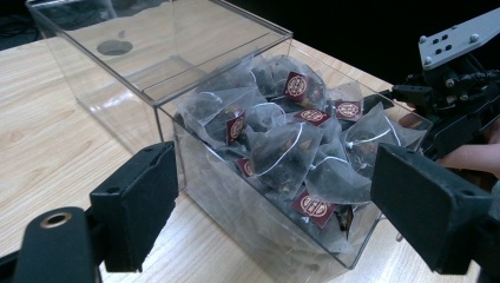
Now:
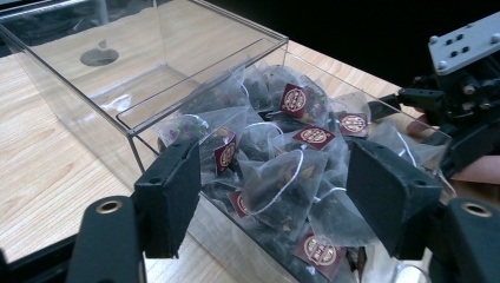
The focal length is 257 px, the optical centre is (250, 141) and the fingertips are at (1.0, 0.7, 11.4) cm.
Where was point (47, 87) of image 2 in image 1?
[73, 71]
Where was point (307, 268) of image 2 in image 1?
[302, 218]
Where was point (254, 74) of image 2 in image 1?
[261, 63]
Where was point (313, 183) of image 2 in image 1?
[310, 154]
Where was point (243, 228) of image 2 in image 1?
[251, 184]
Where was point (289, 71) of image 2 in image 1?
[292, 60]
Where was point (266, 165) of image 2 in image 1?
[270, 134]
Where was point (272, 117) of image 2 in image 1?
[277, 101]
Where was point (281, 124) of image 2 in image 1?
[284, 107]
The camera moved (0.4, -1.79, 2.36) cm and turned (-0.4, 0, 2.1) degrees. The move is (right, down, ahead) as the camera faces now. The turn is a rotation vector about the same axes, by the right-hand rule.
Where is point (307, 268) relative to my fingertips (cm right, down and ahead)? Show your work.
In image 1: (302, 218)
Lens distortion: small
With the camera's turn undone = (302, 218) rotated by (0.4, 0, -2.1) degrees = (305, 214)
Parallax in y = 214 - 268 = -54 px
Pixels from centre = 214 - 141 = 73 px
Depth = (focal length · move down - pixels from centre · move ahead) / parallax = (257 · (-1.79) - 73 · 2.36) / (-54) = (-460.03 - 172.28) / (-54) = -632.31 / (-54) = 11.7 cm
Right of the camera = (x - centre x) · depth / focal length = (307 - 250) · 11.7 / 257 = 2.6 cm
Down from the camera = (y - centre y) · depth / focal length = (268 - 141) · 11.7 / 257 = 5.8 cm
Offset = (right, down, depth) - fingertips = (2.6, 5.8, 11.7) - (1.0, 0.7, 11.4) = (1.6, 5.1, 0.3) cm
Between the fingers? no
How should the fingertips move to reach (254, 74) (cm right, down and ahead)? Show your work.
In image 1: (261, 63)
Lens distortion: small, but the parallax is too slight for a reliable depth
Estimated depth ≈ 19.2 cm
Right of the camera = (x - centre x) · depth / focal length = (254 - 250) · 19.2 / 257 = 0.3 cm
Down from the camera = (y - centre y) · depth / focal length = (74 - 141) · 19.2 / 257 = -5.0 cm
Offset = (right, down, depth) - fingertips = (0.3, -5.0, 19.2) - (1.0, 0.7, 11.4) = (-0.7, -5.7, 7.8) cm
Between the fingers? no
